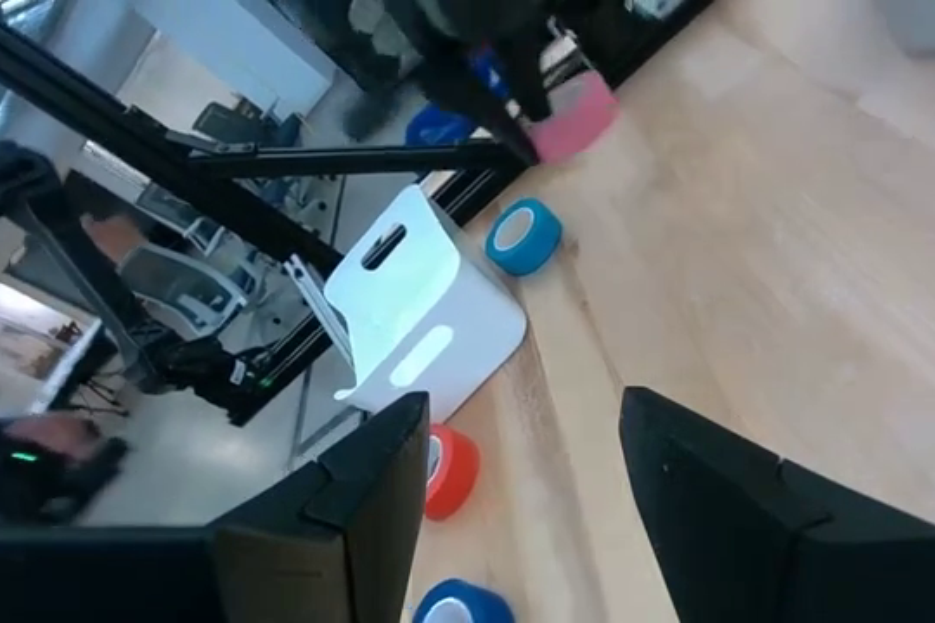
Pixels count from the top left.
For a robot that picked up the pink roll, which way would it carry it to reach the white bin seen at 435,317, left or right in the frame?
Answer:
Left
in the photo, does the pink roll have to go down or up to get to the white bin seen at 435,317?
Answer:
Down
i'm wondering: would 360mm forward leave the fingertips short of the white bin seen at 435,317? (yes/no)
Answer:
No
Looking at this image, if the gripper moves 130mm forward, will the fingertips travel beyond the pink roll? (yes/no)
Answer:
No
